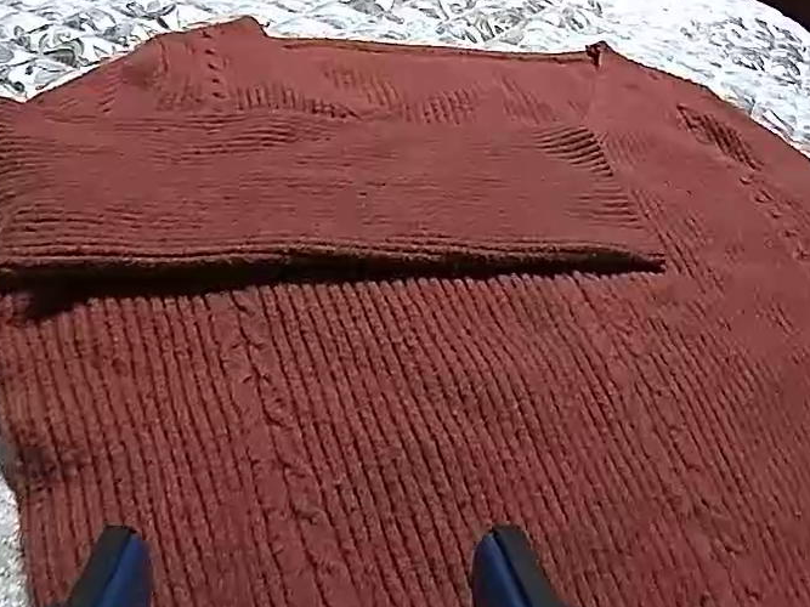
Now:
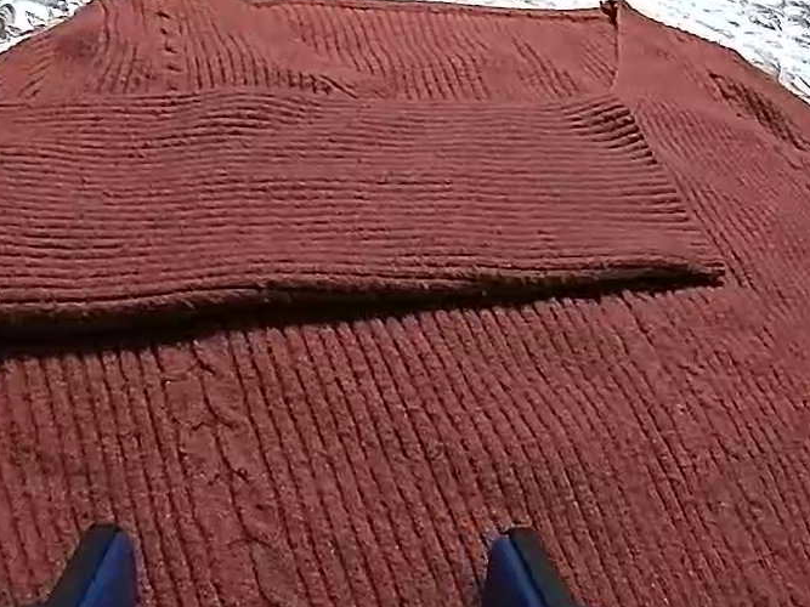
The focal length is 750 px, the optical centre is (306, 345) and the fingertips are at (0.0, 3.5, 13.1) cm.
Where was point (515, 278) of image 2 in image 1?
[481, 256]
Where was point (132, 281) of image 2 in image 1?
[188, 244]
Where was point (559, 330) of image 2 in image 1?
[516, 296]
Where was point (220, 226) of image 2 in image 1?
[254, 209]
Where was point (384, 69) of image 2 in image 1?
[391, 100]
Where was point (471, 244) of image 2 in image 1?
[448, 230]
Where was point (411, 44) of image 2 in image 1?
[416, 80]
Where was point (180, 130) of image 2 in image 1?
[224, 141]
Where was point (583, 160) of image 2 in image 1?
[549, 172]
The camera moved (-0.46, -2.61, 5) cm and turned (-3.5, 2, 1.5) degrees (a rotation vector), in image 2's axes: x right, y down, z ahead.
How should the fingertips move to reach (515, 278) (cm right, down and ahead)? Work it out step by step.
Same point in image 1: (481, 256)
Lens distortion: small
With the camera's turn undone = (481, 256) rotated by (3.5, -2, -1.5) degrees = (452, 206)
Parallax in y = 206 - 278 = -72 px
Pixels from centre = 206 - 345 = -139 px
Depth = (focal length * move down - pixels from centre * move ahead) / parallax = (750 * (-2.61) - (-139) * 5) / (-72) = (-1957.5 - (-695)) / (-72) = -1262.5 / (-72) = 17.5 cm
Right of the camera = (x - centre x) * depth / focal length = (515 - 306) * 17.5 / 750 = 4.9 cm
Down from the camera = (y - centre y) * depth / focal length = (278 - 345) * 17.5 / 750 = -1.6 cm
Offset = (right, down, depth) - fingertips = (4.9, -1.6, 17.5) - (0.0, 3.5, 13.1) = (4.9, -5.1, 4.4) cm
Is that point where the fingertips would close? no
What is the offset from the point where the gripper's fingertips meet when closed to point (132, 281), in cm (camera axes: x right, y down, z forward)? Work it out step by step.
Same point in image 1: (188, 244)
Lens distortion: small
With the camera's turn undone = (188, 244) rotated by (3.5, -2, -1.5) degrees = (156, 200)
Parallax in y = 200 - 281 = -81 px
Pixels from centre = 200 - 345 = -145 px
Depth = (focal length * move down - pixels from centre * move ahead) / parallax = (750 * (-2.61) - (-145) * 5) / (-81) = (-1957.5 - (-725)) / (-81) = -1232.5 / (-81) = 15.2 cm
Right of the camera = (x - centre x) * depth / focal length = (132 - 306) * 15.2 / 750 = -3.5 cm
Down from the camera = (y - centre y) * depth / focal length = (281 - 345) * 15.2 / 750 = -1.3 cm
Offset = (right, down, depth) - fingertips = (-3.5, -1.3, 15.2) - (0.0, 3.5, 13.1) = (-3.5, -4.8, 2.1) cm
Is that point where the fingertips would close? no
